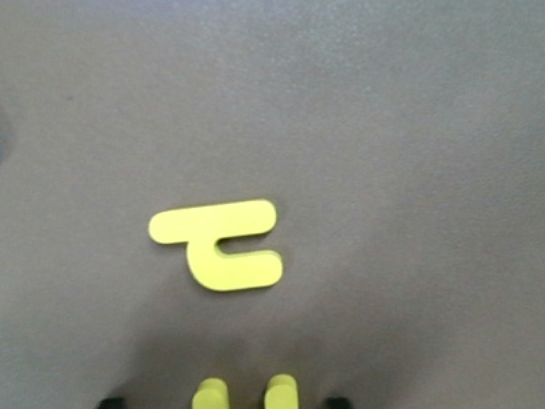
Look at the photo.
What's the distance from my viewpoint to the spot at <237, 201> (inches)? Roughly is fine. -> 6 inches.
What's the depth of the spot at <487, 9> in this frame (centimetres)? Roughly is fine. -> 14 centimetres.
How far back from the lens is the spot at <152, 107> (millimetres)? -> 143 millimetres.
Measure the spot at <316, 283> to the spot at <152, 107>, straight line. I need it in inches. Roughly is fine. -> 3 inches.
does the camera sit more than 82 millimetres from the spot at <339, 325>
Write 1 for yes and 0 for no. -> 1
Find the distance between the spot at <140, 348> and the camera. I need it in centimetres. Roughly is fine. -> 15 centimetres.
